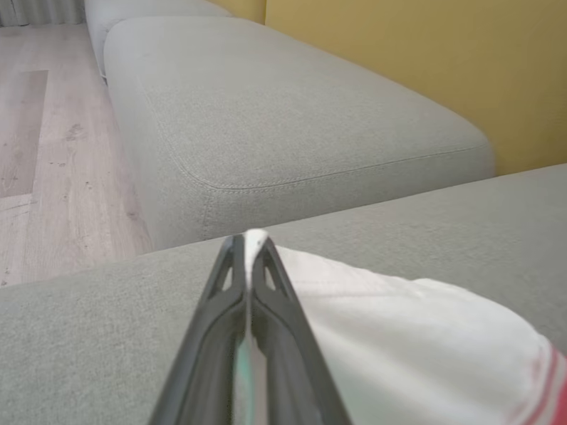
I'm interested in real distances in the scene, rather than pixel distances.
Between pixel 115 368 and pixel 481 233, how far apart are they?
0.983 feet

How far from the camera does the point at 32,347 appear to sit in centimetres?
18.4

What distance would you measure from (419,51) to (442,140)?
319mm

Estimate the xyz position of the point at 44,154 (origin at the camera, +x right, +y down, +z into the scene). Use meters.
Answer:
(-0.757, -0.185, 1.028)

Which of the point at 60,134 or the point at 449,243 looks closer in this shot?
the point at 449,243

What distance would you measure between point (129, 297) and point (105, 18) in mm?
1530

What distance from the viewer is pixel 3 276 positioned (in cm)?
64.3

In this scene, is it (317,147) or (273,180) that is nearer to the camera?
(273,180)

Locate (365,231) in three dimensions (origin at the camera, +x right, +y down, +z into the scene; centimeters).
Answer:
(7.0, 1.7, 31.2)

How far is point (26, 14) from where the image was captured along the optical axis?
8.162 ft

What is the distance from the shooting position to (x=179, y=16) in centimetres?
111.9

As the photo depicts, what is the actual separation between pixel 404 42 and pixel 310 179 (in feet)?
1.78

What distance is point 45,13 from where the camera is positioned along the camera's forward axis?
2.54 m

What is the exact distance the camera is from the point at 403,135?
1.770ft

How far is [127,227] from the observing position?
0.81 metres

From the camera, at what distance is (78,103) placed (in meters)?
1.38

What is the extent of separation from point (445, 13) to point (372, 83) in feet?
0.64

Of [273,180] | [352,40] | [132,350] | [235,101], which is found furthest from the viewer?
[352,40]

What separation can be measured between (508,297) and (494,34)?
57.7 centimetres

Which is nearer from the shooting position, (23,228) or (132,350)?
(132,350)

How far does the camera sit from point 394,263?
10.61 inches

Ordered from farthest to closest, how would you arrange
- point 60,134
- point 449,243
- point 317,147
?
point 60,134, point 317,147, point 449,243

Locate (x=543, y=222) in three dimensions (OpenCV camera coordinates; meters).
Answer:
(0.237, 0.009, 0.338)
